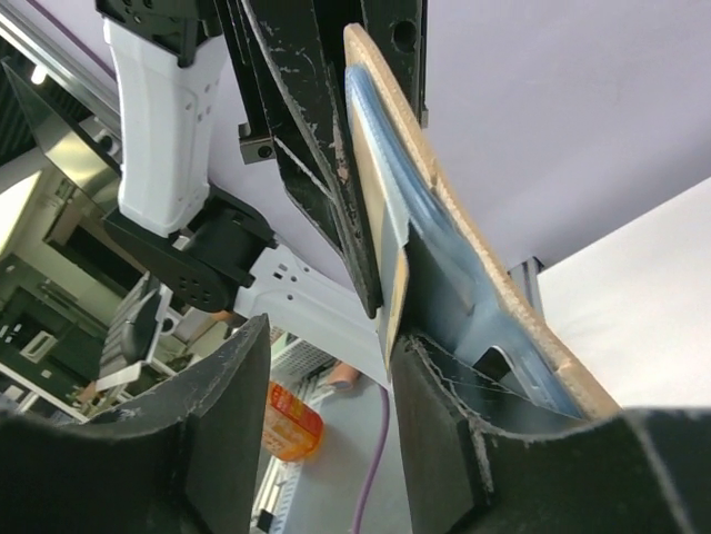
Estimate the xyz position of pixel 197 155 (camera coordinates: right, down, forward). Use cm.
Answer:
(-12.2, -8.6, 36.3)

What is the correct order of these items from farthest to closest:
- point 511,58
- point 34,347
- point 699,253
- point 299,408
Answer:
point 34,347 → point 299,408 → point 511,58 → point 699,253

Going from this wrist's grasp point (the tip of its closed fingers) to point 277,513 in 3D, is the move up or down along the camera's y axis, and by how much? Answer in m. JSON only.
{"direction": "down", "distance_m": 0.383}

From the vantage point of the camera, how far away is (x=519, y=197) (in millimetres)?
675

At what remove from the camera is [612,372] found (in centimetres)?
48.9

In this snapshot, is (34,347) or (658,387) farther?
(34,347)

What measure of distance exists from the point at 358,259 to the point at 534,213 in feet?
1.968

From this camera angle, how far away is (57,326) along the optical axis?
4.428 m

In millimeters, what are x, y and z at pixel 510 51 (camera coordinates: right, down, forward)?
(180, -251, 567)

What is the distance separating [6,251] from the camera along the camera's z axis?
4302mm

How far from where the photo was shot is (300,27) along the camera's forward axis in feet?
0.449

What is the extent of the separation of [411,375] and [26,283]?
5278mm

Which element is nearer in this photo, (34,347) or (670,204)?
(670,204)

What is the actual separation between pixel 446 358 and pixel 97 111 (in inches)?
29.65

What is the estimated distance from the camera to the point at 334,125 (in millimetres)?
142

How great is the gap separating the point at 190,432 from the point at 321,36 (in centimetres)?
12.1

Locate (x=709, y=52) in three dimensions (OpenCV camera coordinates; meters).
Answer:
(0.381, -0.231, 0.532)

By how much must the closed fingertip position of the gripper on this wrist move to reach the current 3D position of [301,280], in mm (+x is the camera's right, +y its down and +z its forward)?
(-40, -5, 281)

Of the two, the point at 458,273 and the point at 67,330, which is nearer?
the point at 458,273

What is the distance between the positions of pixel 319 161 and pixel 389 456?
1.953 ft

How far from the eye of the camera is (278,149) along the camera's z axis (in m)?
0.185

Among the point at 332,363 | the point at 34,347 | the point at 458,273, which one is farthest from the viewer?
the point at 34,347

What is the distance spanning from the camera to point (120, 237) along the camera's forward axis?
1.298 feet

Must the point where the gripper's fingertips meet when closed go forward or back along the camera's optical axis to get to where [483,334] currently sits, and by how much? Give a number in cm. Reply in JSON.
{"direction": "back", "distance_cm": 4.8}

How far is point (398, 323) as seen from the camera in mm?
126

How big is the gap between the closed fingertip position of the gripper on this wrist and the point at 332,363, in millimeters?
862

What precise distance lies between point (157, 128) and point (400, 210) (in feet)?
0.887
